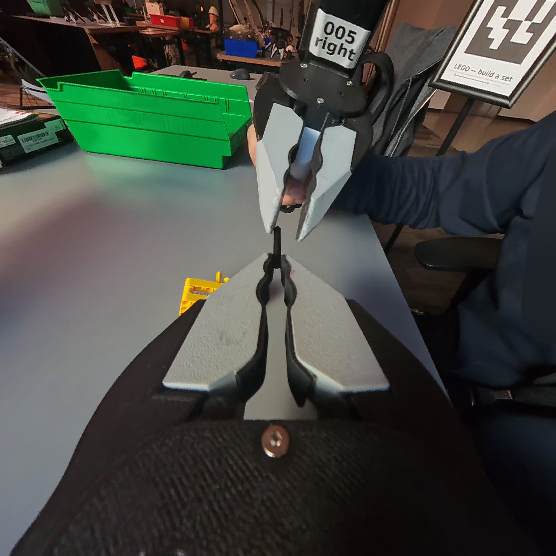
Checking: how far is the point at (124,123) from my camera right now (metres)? Estimated at 0.386m.
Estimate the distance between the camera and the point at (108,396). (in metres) Its depth is about 0.062m.
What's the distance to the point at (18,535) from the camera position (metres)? Somewhere near 0.119m.
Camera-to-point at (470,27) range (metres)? Its depth is about 0.655m.
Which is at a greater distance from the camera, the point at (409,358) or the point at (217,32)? The point at (217,32), it's more distant.
